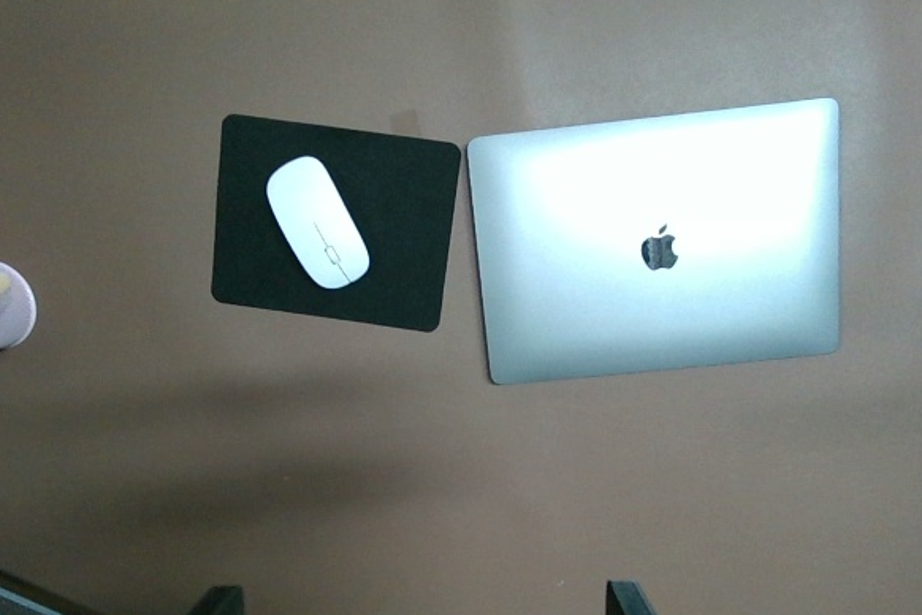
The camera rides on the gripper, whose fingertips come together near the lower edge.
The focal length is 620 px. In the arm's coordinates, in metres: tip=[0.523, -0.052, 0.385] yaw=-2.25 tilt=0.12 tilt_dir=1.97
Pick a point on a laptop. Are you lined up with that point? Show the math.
Laptop: pixel (672, 240)
Going straight down, the gripper lands at: (480, 349)
Error right in the picture ≈ 0.163 m
Error up in the picture ≈ 0.092 m
Picture right, in the arm's axes = (cos(yaw), sin(yaw)) = (cos(-2.25), sin(-2.25)) = (-0.628, -0.778)
Picture up, in the arm's axes = (-sin(yaw), cos(yaw)) = (0.778, -0.628)
Move = error right × picture right + error up × picture up = 0.163 × (-0.628, -0.778) + 0.092 × (0.778, -0.628) = (-0.031, -0.185) m
New position = tip + move = (0.523, -0.052) + (-0.031, -0.185) = (0.492, -0.237) m
Length of the move = √((-0.031)² + (-0.185)²) = 0.188 m
Lined up (within 0.02 m)? 0.188 ≥ 0.02, so no
